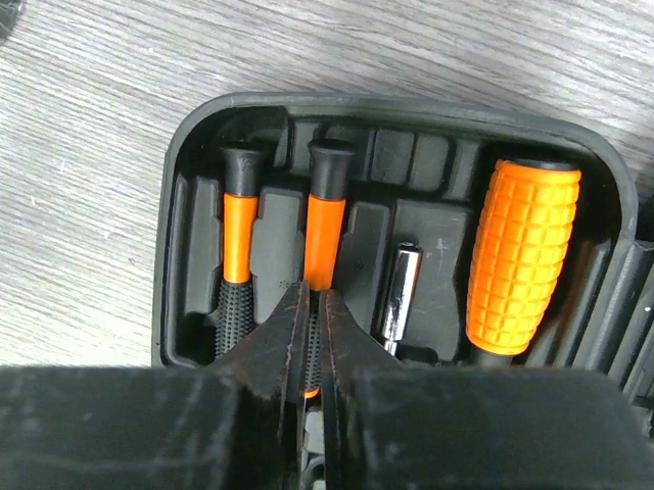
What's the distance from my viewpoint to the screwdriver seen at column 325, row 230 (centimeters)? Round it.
~13 cm

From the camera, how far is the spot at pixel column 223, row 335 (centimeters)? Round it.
~17 cm

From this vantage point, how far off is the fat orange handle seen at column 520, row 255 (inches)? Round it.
~5 in

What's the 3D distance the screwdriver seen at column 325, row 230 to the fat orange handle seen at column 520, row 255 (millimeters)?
~58 mm

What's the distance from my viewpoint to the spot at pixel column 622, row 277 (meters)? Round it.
~0.13 m

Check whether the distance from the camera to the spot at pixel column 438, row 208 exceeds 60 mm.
Yes

